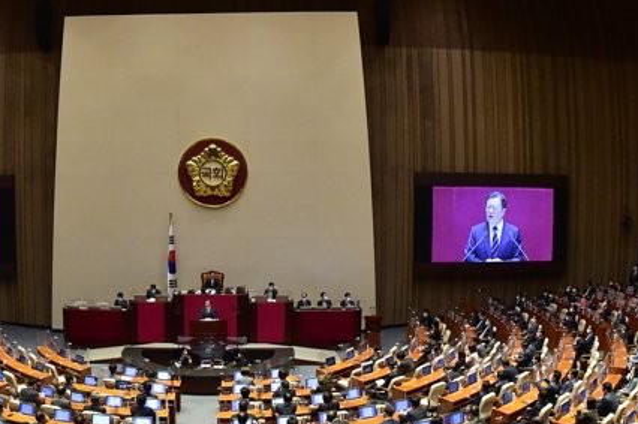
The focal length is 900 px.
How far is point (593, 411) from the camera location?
14.4 meters

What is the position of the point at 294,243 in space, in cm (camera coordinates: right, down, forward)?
(-83, 99, 2828)

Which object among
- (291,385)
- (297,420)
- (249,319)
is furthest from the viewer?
(249,319)

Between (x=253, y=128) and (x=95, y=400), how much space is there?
13.2 meters

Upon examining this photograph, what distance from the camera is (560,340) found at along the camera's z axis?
21541 millimetres

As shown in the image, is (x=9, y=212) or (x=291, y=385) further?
(x=9, y=212)

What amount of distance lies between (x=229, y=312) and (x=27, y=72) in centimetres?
1045

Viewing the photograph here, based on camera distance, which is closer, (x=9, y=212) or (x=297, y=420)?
(x=297, y=420)

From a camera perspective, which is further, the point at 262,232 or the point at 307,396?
the point at 262,232

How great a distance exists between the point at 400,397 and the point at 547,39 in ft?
57.1

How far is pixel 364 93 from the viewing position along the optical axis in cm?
2875

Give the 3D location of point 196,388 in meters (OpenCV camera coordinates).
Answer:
(-2.92, 4.20, 21.06)

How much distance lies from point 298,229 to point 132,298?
221 inches

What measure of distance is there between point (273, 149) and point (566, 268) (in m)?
10.4

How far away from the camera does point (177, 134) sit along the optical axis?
27910 mm

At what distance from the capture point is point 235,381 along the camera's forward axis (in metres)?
19.5

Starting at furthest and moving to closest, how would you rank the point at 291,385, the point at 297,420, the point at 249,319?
the point at 249,319 → the point at 291,385 → the point at 297,420

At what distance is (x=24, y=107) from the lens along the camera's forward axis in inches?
1114

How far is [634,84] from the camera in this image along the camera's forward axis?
3063 centimetres

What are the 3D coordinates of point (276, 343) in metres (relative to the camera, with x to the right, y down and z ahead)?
(-1.28, 3.81, 25.94)

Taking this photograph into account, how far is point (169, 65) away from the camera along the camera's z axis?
2793 centimetres

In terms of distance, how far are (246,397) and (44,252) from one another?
45.0 ft

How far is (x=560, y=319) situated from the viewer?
2459 cm
